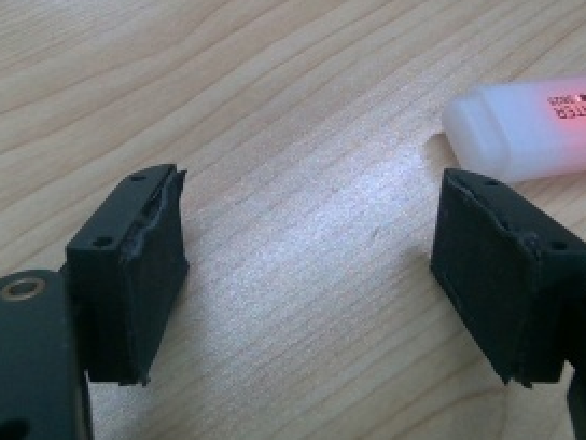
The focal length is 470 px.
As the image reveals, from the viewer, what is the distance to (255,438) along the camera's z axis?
93 millimetres

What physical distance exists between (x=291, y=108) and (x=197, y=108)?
1.02 inches

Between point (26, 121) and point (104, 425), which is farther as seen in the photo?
point (26, 121)

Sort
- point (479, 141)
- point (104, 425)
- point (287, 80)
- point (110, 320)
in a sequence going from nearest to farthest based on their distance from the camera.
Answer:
point (110, 320) → point (104, 425) → point (479, 141) → point (287, 80)

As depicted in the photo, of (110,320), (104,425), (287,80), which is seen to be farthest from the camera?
(287,80)

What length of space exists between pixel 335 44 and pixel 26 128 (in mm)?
89

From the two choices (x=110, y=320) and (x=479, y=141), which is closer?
(x=110, y=320)

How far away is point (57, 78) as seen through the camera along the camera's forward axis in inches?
5.02

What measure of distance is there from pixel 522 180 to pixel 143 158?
94mm

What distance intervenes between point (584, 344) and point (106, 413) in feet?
0.281

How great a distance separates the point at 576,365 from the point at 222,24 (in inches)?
4.87

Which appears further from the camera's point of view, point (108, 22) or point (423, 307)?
point (108, 22)

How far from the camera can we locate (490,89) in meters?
0.115

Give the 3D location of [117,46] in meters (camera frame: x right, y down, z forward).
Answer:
(-0.051, -0.051, 0.134)

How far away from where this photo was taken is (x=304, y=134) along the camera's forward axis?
4.89 inches

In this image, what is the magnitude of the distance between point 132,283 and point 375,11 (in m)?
0.118

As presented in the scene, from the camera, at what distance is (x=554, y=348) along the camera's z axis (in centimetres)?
7.4

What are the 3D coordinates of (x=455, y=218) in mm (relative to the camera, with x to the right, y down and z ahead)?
(30, 0, 88)

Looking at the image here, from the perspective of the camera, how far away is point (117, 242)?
67 millimetres

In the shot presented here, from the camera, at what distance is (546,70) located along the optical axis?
0.456ft

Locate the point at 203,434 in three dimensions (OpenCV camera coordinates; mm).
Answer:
(-18, 42, 92)

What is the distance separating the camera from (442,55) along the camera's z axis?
0.139m

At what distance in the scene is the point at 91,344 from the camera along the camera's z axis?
7.1 cm
